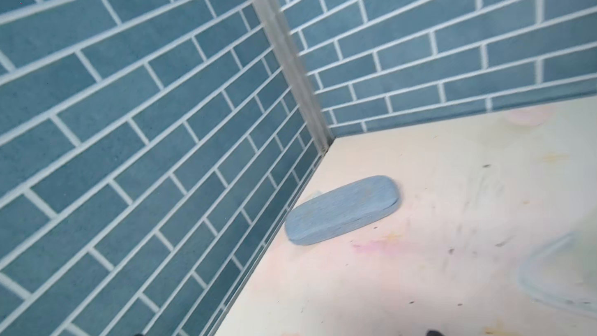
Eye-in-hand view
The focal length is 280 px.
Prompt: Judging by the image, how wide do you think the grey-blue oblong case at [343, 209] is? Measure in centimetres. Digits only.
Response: 6.1

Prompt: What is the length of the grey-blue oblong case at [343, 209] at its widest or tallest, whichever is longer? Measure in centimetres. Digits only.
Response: 16.6

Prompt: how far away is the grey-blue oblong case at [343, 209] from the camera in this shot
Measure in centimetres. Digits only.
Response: 38.3

